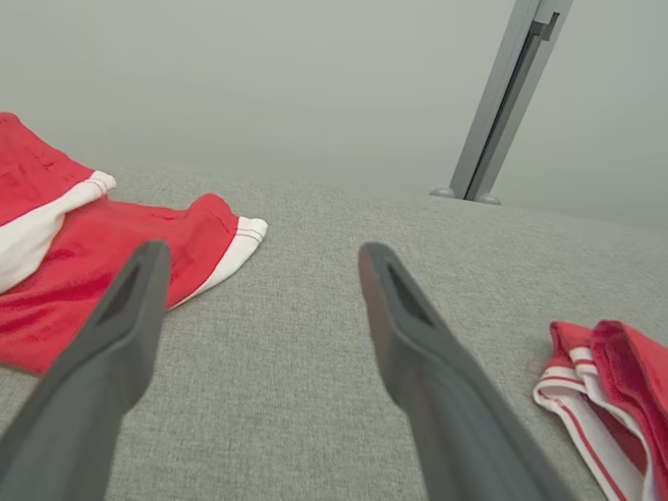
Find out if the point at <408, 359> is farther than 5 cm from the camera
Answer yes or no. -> yes
